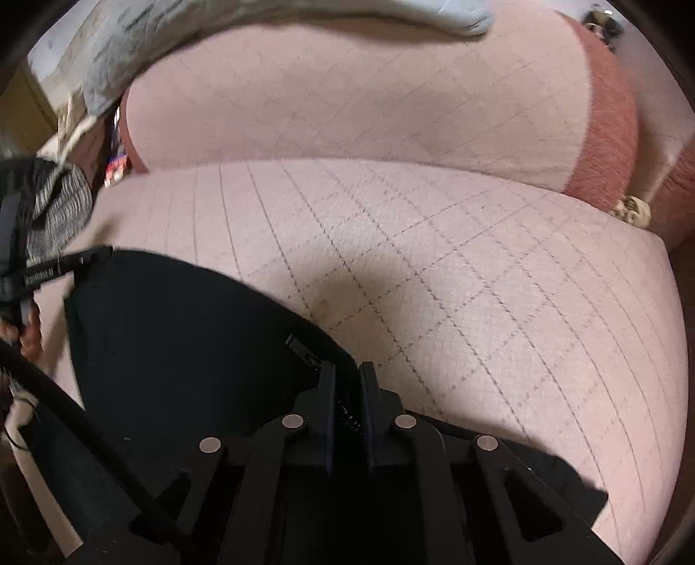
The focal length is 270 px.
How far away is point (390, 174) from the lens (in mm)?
224

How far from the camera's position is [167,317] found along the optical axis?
16.4cm

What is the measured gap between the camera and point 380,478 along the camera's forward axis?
0.209ft

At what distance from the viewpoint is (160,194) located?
0.282 meters

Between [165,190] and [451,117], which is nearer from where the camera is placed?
[451,117]

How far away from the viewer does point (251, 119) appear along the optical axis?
238 mm

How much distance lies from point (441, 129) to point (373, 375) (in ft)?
0.726

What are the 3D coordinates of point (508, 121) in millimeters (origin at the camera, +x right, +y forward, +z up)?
(145, 160, 156)

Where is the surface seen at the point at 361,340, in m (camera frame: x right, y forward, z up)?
(0.011, 0.151, -0.023)

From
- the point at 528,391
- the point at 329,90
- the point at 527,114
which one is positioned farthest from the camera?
the point at 329,90

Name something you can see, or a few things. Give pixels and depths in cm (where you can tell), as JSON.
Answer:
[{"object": "brown armrest", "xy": [608, 131]}, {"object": "pants", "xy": [183, 339], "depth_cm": 15.4}]

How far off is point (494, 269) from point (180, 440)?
22.6cm

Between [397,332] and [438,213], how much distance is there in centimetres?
10.3

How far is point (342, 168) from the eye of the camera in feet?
0.785

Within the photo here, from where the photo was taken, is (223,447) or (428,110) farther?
(428,110)

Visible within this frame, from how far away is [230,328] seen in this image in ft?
0.509

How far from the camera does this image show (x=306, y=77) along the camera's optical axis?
0.187m

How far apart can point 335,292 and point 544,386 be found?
0.476 ft
